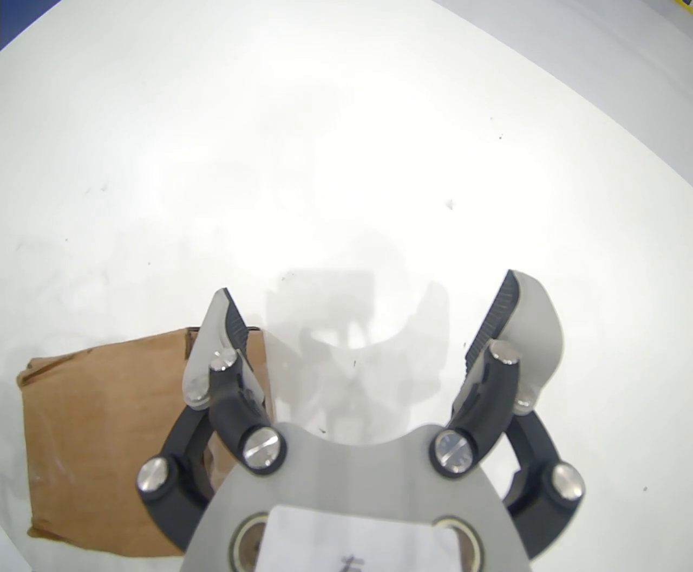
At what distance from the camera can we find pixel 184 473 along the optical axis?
0.213ft

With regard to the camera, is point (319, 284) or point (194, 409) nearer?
point (194, 409)

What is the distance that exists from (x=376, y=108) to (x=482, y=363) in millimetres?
228

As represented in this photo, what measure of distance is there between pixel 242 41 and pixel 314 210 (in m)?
0.197

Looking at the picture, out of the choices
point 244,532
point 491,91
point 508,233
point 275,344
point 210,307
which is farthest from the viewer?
point 491,91

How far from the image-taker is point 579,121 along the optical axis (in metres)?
0.233

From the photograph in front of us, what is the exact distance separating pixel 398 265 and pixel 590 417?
0.571 feet

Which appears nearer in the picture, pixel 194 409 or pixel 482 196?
pixel 194 409

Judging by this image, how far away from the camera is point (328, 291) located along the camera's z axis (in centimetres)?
18.9

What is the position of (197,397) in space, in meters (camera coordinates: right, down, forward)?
(-0.047, 0.037, 0.075)

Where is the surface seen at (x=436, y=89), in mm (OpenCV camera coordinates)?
(73, -169, 233)

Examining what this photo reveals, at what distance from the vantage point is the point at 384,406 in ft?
0.571

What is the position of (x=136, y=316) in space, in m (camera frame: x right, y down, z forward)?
(-0.160, 0.030, 0.179)

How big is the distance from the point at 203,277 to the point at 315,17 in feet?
0.911

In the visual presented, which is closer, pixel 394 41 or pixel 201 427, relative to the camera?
pixel 201 427

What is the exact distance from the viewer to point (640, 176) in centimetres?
22.3

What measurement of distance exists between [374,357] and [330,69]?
0.839 ft

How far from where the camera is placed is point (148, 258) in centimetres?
18.8

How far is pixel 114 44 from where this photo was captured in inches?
9.20

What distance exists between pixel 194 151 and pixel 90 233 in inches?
4.17

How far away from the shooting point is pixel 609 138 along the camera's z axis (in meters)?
0.231

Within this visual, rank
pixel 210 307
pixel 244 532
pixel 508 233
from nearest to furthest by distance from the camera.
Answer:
pixel 244 532
pixel 210 307
pixel 508 233

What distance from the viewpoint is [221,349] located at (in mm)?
87
